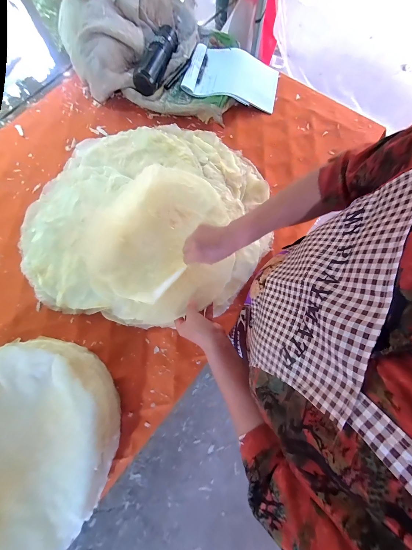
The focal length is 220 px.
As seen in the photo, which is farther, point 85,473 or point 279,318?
point 85,473

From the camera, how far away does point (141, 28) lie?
2.337 ft

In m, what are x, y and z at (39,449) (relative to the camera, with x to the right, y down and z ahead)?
(-0.316, 0.332, 0.410)

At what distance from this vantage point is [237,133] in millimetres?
715

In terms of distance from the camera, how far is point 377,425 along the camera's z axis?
0.487 ft

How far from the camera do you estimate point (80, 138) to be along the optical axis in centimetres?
72.3

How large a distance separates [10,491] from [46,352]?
242mm

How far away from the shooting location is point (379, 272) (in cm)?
17.9

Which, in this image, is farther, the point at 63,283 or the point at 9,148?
the point at 9,148

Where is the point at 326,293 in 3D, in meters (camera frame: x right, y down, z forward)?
(0.120, 0.018, 0.215)

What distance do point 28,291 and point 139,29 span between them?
0.899 m

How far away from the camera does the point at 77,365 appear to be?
0.459m

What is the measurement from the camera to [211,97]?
71.5cm

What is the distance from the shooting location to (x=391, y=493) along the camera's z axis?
134 millimetres

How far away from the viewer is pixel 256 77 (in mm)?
733

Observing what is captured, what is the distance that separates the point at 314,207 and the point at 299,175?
0.345 m

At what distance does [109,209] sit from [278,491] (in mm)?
633

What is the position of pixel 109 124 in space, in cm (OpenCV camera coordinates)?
(-33.1, -51.7, 74.1)

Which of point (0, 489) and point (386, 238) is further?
point (0, 489)

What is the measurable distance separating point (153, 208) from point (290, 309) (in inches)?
17.62

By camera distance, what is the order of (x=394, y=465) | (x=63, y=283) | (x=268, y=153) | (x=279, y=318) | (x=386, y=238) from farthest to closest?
(x=268, y=153)
(x=63, y=283)
(x=279, y=318)
(x=386, y=238)
(x=394, y=465)

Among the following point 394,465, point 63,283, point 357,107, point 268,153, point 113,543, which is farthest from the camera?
point 357,107

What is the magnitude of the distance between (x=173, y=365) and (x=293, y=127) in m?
0.823
